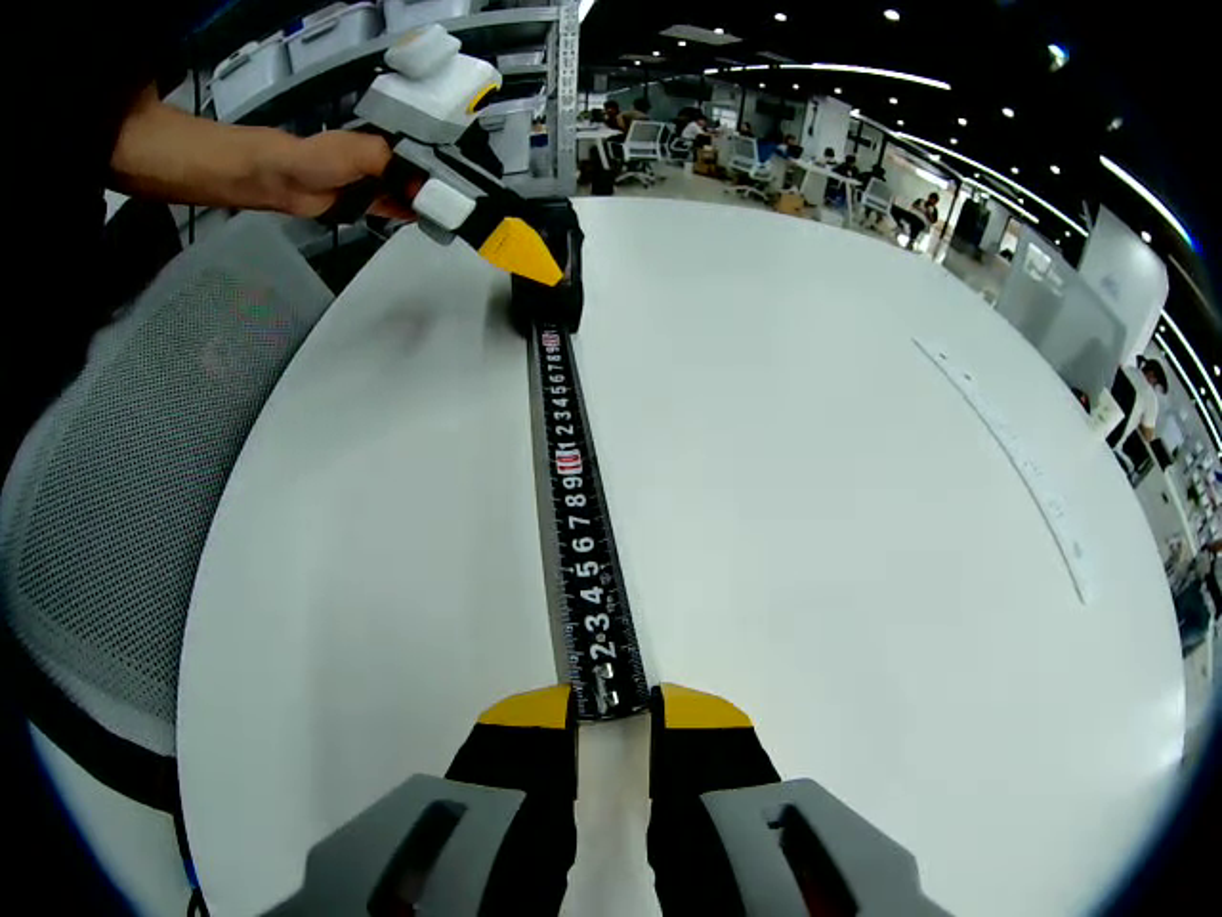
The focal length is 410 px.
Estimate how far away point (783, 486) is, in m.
0.185
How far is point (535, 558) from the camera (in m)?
0.156
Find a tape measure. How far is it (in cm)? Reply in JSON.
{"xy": [587, 597], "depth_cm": 13.6}
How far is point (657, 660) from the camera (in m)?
0.134
